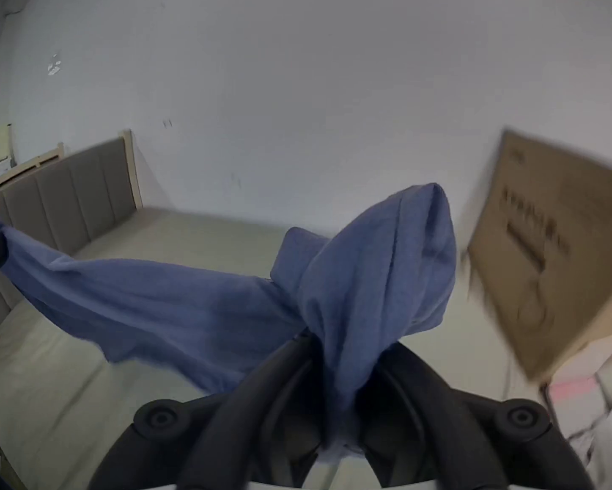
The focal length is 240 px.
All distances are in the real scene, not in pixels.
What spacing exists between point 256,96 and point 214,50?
0.250m

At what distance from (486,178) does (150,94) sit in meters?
1.339

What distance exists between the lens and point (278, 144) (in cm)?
75.4

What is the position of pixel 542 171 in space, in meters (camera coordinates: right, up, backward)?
(0.574, 0.170, -0.371)

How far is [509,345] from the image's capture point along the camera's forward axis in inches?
16.09

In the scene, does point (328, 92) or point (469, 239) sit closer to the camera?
point (328, 92)

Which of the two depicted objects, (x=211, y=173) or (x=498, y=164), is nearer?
(x=498, y=164)

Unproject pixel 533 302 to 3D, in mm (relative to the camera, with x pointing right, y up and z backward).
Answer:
(516, -151, -373)

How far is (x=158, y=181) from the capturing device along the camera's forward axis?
3.103 ft

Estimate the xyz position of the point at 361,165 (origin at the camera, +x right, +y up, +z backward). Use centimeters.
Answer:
(17.6, 25.7, -73.2)

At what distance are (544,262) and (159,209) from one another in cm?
136.9

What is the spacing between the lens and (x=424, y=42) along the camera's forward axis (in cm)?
46.8

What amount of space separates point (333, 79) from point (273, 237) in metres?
0.543

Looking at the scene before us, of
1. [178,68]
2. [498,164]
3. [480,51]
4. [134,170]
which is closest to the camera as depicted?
[480,51]

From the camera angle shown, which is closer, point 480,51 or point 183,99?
point 480,51

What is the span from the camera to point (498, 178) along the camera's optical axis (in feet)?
1.909

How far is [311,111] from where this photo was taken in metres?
0.673

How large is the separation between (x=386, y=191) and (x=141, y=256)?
0.847 m

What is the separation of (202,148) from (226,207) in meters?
0.251

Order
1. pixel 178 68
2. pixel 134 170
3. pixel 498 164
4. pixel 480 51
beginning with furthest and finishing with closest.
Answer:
pixel 134 170 → pixel 178 68 → pixel 498 164 → pixel 480 51

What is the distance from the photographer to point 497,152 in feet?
1.909

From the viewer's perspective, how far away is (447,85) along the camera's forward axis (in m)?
0.523

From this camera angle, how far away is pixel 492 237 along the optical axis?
610 millimetres
